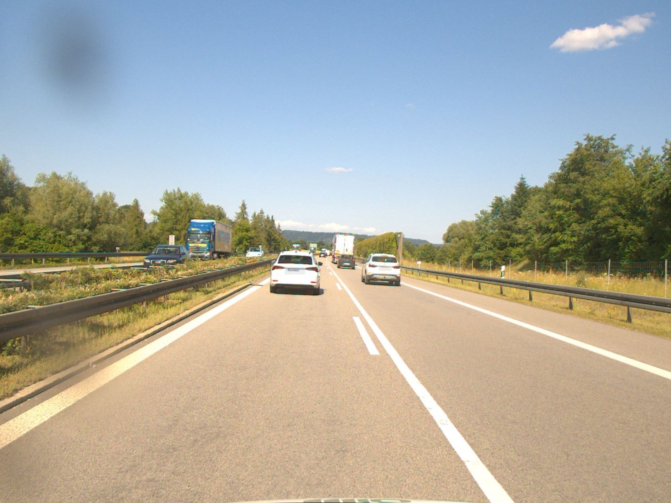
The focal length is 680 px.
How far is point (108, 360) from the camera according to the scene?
29.5ft

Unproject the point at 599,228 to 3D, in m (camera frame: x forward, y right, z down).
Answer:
(77.76, 30.07, -2.53)

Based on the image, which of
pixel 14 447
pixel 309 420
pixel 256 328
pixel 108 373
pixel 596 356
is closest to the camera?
pixel 14 447

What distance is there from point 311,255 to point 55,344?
1306cm

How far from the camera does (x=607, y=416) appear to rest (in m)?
6.56

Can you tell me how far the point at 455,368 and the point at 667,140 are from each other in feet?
233

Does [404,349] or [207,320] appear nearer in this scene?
[404,349]

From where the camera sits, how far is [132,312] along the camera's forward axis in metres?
13.0

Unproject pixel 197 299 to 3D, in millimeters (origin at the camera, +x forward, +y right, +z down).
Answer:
(17722, -3621, 1207)

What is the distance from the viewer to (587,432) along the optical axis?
19.4 feet

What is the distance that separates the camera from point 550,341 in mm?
12408

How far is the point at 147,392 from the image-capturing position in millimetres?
7162

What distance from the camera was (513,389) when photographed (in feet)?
25.3

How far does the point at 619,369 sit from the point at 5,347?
7936mm

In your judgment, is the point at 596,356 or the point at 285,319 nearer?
the point at 596,356

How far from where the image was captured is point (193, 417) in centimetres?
616

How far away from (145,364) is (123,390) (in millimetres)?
1618

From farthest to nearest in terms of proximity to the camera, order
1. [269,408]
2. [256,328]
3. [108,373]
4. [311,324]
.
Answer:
[311,324] > [256,328] > [108,373] > [269,408]

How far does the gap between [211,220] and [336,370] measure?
2512 inches

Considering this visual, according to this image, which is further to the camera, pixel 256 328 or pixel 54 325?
pixel 256 328

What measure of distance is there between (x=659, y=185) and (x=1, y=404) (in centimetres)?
6453

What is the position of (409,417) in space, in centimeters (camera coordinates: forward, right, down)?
(626, 68, 146)

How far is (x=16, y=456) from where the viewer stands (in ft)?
16.0
